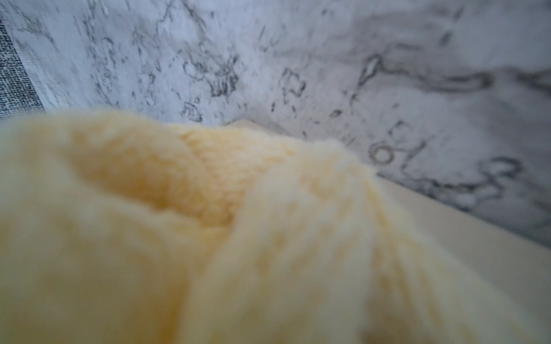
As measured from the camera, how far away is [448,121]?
0.217ft

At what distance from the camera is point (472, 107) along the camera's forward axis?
63 millimetres

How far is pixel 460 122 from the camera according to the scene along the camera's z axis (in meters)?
0.065

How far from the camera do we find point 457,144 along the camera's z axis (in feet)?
0.218

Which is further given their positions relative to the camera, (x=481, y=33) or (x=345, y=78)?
(x=345, y=78)

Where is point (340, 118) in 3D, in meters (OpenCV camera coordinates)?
(0.031, -0.021, 0.085)

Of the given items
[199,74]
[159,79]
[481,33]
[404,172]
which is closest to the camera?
[481,33]

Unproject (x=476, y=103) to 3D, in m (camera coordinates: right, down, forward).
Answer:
(0.067, -0.019, 0.062)

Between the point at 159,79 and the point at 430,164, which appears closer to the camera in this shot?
the point at 430,164

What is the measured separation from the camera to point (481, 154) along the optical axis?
6.4cm

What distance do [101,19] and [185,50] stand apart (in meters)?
0.102

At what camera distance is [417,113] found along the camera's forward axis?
2.78 inches

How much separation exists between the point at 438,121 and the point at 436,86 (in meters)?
0.011

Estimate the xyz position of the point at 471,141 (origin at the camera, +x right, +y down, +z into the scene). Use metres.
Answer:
(0.068, -0.008, 0.064)

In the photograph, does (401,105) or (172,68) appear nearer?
(401,105)

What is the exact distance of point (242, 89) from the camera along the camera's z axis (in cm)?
10.7

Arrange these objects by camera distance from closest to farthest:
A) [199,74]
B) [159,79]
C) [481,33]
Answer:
[481,33], [199,74], [159,79]

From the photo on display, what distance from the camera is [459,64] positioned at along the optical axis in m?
0.061

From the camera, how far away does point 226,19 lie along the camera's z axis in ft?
0.311

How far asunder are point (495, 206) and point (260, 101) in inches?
3.88

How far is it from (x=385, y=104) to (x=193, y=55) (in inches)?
4.24

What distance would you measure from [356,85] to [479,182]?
0.052m

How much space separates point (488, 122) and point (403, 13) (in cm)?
4.2
